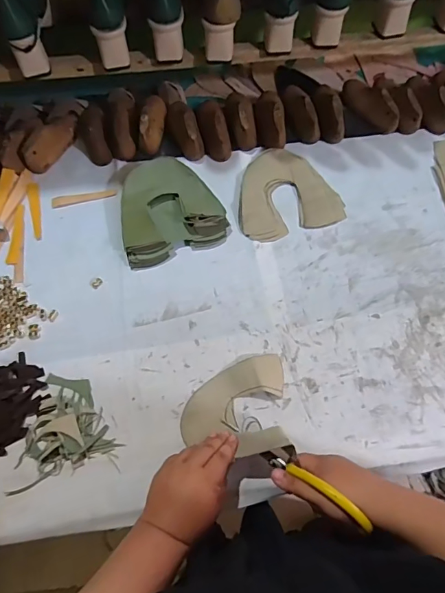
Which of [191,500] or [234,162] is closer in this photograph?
[191,500]

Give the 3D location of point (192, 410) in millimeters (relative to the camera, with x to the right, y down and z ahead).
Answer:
(-41, 158, 580)

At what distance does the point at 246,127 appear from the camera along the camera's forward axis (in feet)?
2.412

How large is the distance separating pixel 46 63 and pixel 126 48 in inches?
5.31

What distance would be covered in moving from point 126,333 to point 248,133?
40.6 cm

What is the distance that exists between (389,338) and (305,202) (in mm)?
266

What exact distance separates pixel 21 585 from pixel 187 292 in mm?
1082

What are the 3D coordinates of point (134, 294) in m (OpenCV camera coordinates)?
(-0.139, -0.003, 0.657)

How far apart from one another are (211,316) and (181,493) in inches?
10.43

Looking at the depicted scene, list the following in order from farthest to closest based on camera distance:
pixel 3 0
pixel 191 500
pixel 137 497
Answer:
pixel 3 0 > pixel 137 497 > pixel 191 500

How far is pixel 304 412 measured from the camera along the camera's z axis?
0.580m

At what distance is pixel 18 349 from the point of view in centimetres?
62.7

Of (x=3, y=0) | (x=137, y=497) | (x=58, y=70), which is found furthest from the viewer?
(x=58, y=70)

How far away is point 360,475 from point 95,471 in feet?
1.093

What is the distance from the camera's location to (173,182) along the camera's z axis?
705 mm

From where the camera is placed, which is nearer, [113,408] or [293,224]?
[113,408]

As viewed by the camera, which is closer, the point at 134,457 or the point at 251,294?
the point at 134,457

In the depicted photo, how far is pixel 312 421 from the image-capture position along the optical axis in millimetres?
574

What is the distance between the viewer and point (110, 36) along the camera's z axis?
67.1cm

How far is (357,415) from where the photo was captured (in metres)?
0.574

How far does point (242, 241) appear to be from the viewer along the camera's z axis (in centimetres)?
69.3

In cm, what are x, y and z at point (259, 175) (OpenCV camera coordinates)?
(6.4, -21.1, 73.0)

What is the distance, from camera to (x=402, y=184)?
2.403 feet
